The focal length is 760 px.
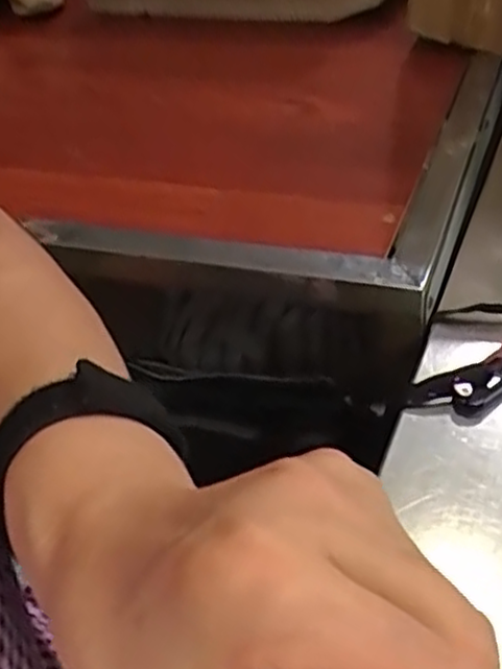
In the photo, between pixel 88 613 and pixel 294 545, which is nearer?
pixel 294 545

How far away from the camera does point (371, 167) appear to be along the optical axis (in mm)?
543

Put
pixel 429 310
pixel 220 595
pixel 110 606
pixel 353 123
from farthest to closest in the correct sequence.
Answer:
1. pixel 353 123
2. pixel 429 310
3. pixel 110 606
4. pixel 220 595

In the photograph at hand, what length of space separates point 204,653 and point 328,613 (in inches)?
1.02

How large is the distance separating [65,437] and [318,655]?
119 millimetres

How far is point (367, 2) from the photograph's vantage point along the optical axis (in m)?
0.734

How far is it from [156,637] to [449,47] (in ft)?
2.020

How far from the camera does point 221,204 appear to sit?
0.541 m

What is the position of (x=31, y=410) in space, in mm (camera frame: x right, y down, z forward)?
(-67, 24, 238)

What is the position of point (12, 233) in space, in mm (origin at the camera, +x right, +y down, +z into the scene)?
(-102, -43, 336)

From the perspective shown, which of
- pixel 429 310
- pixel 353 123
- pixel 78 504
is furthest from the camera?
pixel 353 123

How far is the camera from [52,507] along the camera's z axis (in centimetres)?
20.5

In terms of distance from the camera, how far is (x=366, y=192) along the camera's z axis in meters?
0.518

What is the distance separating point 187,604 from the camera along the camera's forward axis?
14.1cm

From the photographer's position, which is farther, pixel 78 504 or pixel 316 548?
pixel 78 504

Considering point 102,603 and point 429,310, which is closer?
point 102,603

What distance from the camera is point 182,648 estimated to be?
146mm

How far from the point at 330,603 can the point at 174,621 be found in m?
0.031

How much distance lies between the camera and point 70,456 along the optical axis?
0.716 ft

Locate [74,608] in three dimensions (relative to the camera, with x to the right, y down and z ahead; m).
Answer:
(-0.039, 0.061, 0.170)

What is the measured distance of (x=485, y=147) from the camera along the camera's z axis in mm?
541

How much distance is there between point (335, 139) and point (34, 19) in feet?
1.398

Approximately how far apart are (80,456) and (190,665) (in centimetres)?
8.5
